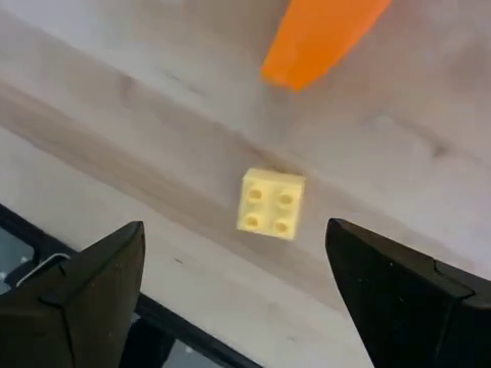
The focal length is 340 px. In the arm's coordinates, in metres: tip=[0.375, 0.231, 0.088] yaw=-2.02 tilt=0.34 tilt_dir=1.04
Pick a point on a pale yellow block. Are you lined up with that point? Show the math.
Pale yellow block: at (272, 189)
Where the gripper would land: (282, 171)
Error right in the image: about -0.003 m
Error up in the image: about -0.008 m
Image right, in the arm's axes = (cos(yaw), sin(yaw)) = (cos(-2.02), sin(-2.02)) = (-0.434, -0.901)
Image up, in the arm's axes = (-sin(yaw), cos(yaw)) = (0.901, -0.434)
Move = error right * image right + error up * image up = -0.003 * (-0.434, -0.901) + (-0.008) * (0.901, -0.434) = (-0.006, 0.006) m
Target = tip + move = (0.375, 0.231) + (-0.006, 0.006) = (0.369, 0.237) m
Distance to move = sqrt((-0.006)^2 + 0.006^2) = 0.008 m
Lined up (within 0.02 m)? 0.008 < 0.02, so yes
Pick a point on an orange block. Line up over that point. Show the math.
Orange block: at (325, 25)
Where the gripper would land: (282, 171)
Error right in the image: about 0.016 m
Error up in the image: about 0.070 m
Image right, in the arm's axes = (cos(yaw), sin(yaw)) = (cos(-2.02), sin(-2.02)) = (-0.434, -0.901)
Image up, in the arm's axes = (-sin(yaw), cos(yaw)) = (0.901, -0.434)
Move = error right * image right + error up * image up = 0.016 * (-0.434, -0.901) + 0.070 * (0.901, -0.434) = (0.056, -0.045) m
Target = tip + move = (0.375, 0.231) + (0.056, -0.045) = (0.431, 0.186) m
Distance to move = sqrt(0.056^2 + (-0.045)^2) = 0.072 m
Lined up before moving (within 0.02 m)? 0.072 >= 0.02, so no
